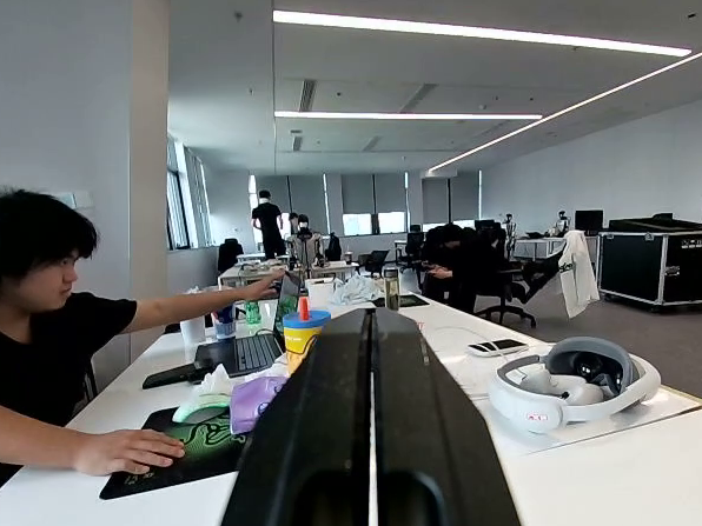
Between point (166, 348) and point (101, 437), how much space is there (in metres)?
0.636

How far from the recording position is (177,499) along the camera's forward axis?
1.547ft

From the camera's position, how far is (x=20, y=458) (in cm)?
53.5

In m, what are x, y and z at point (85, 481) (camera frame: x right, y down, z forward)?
(-0.401, 0.331, 0.528)

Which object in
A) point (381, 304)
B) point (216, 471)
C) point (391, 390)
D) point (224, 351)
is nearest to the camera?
point (391, 390)

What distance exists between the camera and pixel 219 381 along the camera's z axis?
76.7 centimetres

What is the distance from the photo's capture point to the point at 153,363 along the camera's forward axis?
1050mm

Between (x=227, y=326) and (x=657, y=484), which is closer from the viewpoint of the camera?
(x=657, y=484)

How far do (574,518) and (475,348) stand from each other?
0.531 meters

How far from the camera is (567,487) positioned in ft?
1.381

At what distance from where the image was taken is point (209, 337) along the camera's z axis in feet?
4.131

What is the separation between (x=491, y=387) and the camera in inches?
23.65

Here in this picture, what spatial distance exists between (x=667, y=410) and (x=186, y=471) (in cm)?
79.1

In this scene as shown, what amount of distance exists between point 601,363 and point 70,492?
0.902m

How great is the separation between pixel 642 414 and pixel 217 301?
44.36 inches

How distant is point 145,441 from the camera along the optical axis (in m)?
0.574

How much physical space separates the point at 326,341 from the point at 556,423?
1.922 feet

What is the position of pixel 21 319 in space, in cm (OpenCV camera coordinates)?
(-65.4, 11.4, 72.9)

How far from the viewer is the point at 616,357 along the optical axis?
1.959 ft

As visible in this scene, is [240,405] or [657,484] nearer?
[657,484]

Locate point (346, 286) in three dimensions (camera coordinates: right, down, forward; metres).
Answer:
(-0.020, 0.123, 1.820)

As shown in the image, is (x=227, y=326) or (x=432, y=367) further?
(x=227, y=326)

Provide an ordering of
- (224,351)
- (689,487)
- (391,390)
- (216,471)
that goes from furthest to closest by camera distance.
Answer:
(224,351) → (216,471) → (689,487) → (391,390)
